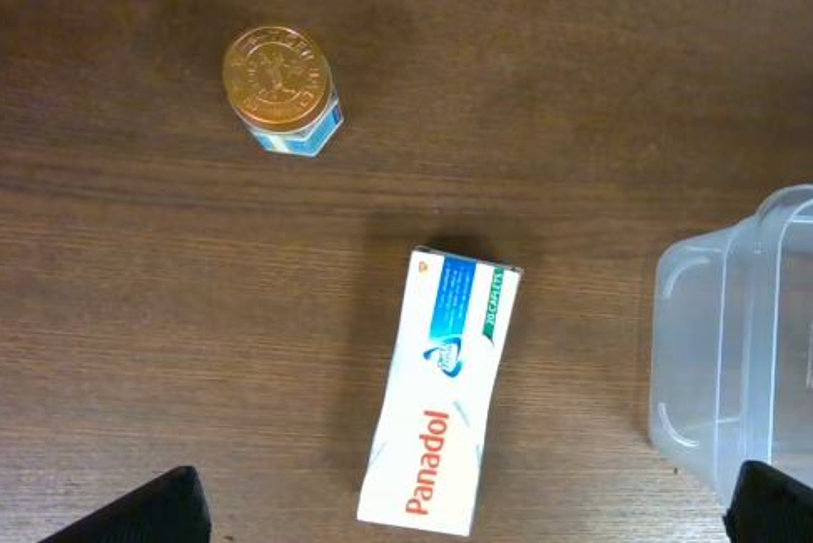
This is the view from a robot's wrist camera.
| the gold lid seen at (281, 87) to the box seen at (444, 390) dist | 138 mm |
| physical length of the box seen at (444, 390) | 119 mm |
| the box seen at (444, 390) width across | 45 mm |
